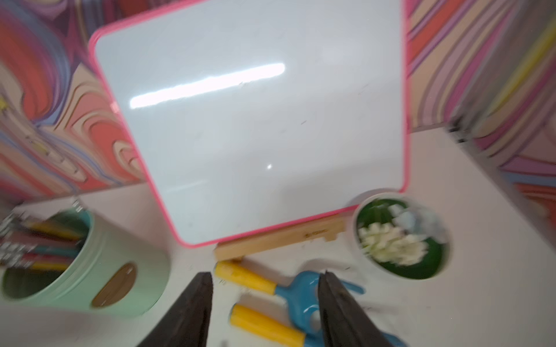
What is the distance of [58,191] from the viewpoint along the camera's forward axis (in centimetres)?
52.6

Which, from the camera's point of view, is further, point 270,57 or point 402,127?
point 402,127

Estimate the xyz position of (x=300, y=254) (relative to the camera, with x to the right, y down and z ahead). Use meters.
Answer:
(0.049, 0.122, 0.312)

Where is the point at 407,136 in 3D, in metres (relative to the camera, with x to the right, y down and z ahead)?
(0.182, -0.045, 0.258)

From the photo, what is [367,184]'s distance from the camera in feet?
0.902

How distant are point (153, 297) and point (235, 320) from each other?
0.495 feet

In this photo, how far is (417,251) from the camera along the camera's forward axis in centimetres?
21.6

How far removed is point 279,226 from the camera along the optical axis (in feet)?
0.958

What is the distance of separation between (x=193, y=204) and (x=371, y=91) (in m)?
0.275

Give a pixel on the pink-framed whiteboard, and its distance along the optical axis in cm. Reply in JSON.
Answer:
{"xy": [250, 120], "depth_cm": 24.3}

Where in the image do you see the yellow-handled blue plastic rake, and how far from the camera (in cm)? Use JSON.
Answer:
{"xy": [297, 288], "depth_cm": 26.5}

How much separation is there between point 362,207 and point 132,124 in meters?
0.310

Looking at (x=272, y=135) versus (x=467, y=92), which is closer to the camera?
(x=272, y=135)

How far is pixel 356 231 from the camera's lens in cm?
24.0

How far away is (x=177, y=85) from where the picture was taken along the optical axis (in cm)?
22.8

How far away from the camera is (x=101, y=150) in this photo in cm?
43.6

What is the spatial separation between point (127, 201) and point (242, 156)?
346 mm

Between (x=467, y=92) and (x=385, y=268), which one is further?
(x=467, y=92)

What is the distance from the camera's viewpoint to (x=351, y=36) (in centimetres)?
22.0
